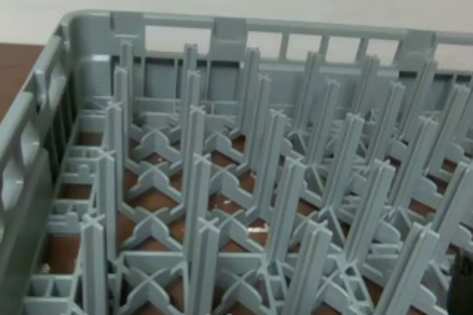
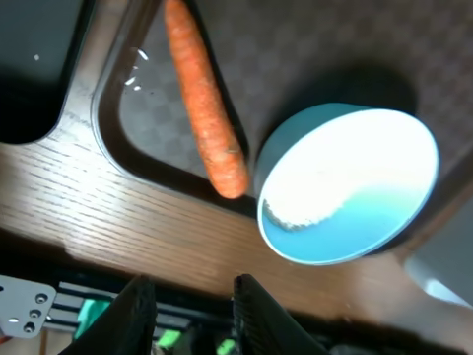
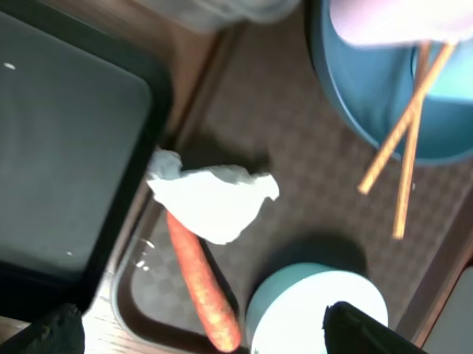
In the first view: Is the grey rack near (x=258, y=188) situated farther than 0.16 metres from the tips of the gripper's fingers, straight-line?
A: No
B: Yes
B: Yes

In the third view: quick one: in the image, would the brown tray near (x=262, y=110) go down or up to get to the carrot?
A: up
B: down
B: down

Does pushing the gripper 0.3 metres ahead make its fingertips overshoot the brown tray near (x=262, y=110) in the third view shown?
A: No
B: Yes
B: Yes

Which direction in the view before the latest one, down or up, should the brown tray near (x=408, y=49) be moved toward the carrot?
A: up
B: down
B: down

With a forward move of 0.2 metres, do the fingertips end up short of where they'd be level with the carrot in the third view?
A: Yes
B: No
B: No

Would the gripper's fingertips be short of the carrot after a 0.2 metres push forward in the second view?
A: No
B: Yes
A: No

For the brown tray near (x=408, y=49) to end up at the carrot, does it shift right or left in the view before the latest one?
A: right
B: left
B: left

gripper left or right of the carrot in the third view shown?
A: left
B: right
A: left

